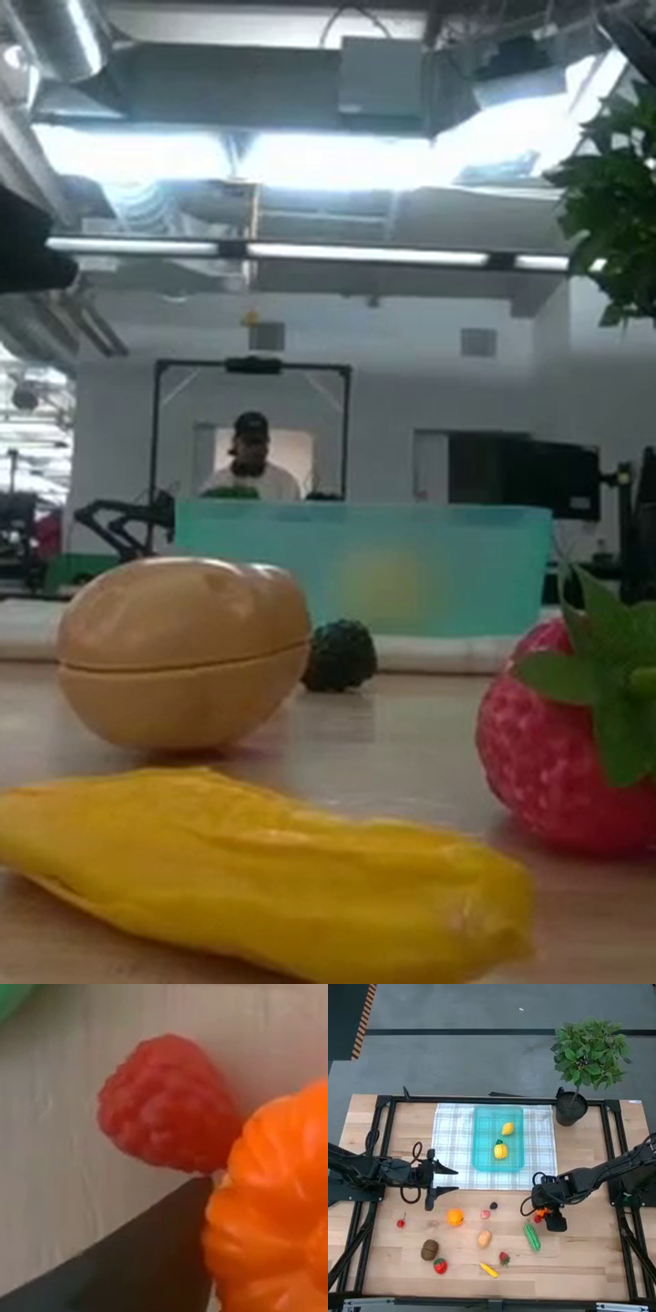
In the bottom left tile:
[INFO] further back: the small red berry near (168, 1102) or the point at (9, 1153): the point at (9, 1153)
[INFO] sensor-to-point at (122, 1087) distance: 0.102 m
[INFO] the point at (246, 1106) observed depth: 0.113 m
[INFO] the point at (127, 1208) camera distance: 0.122 m
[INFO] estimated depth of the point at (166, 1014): 0.117 m
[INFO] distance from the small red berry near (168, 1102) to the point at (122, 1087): 0.009 m
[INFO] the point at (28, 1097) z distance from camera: 0.129 m
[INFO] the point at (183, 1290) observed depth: 0.084 m
